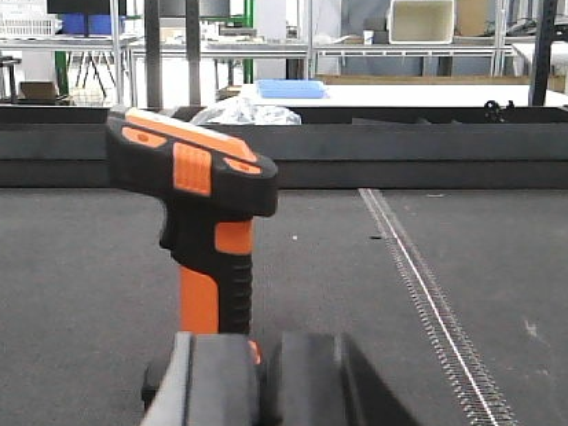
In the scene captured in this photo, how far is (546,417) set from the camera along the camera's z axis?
16.83 inches

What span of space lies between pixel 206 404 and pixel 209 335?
0.059 ft

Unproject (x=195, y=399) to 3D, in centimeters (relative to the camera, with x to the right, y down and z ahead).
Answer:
(-1.3, 2.7, 10.0)

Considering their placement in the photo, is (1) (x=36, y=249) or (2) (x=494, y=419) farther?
(1) (x=36, y=249)

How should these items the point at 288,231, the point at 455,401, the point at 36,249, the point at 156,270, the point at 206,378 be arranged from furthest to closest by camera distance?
the point at 288,231, the point at 36,249, the point at 156,270, the point at 455,401, the point at 206,378

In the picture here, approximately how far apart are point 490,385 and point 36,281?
39.6 cm

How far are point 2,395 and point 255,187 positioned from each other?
21.4cm

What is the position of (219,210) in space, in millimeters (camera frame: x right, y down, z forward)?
(-37, -1, 391)

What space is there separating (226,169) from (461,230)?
0.460m

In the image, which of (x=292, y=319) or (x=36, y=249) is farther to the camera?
(x=36, y=249)

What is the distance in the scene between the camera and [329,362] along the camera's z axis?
10.8 cm

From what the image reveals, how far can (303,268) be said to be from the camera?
2.155 feet

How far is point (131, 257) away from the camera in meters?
0.674

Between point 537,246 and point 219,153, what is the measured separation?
458 millimetres

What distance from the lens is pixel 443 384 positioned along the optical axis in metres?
0.461

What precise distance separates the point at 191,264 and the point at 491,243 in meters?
0.426

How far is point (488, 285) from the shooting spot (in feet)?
2.049

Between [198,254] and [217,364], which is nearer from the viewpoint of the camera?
[217,364]

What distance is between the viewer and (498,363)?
491 millimetres

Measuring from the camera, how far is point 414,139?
0.933m

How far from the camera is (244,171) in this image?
1.250ft

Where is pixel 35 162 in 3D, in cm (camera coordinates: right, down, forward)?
(-33.9, -6.8, 92.6)

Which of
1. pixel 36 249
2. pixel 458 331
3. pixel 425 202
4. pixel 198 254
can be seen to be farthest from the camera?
pixel 425 202
